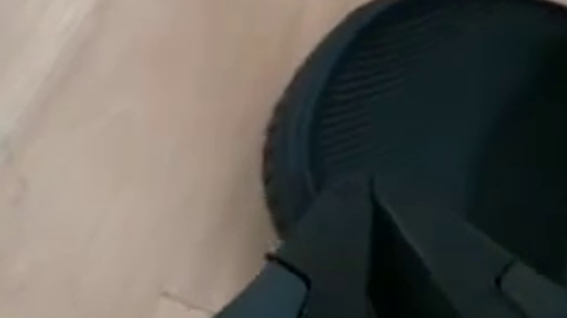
Is the separation between the point at <7, 109> and the camera under 25 cm? Write 1 for yes and 0 for no.
1
Is the separation between the point at <185, 29> and the camera under 13 cm? Write 1 for yes and 0 for no.
0
Is the separation between the point at <98, 295> and the camera under 30 cm? Write 1 for yes and 0 for no.
1
Is the separation between the point at <360, 50> and the camera under 30 cm? Write 1 for yes and 0 for no.
1
Is the separation between the point at <500, 288> and the camera under 3 cm? Write 1 for yes and 0 for no.
0
Is the separation between the point at <505, 165> and the camera under 8 cm? Write 1 for yes and 0 for no.
0
